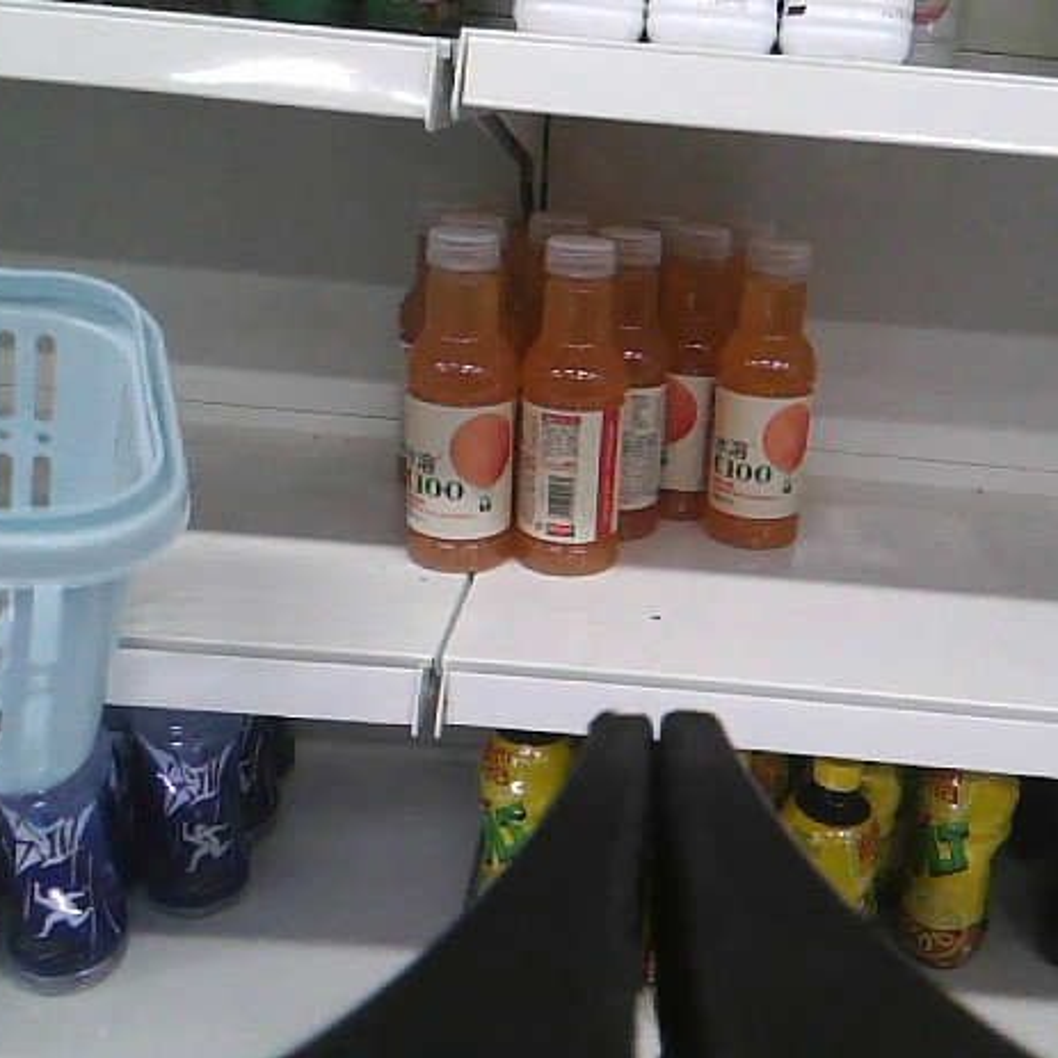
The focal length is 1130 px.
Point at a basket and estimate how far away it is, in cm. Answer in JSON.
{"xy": [58, 474], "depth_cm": 52.3}
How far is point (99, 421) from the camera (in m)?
0.499
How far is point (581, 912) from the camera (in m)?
0.079
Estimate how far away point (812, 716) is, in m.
0.581
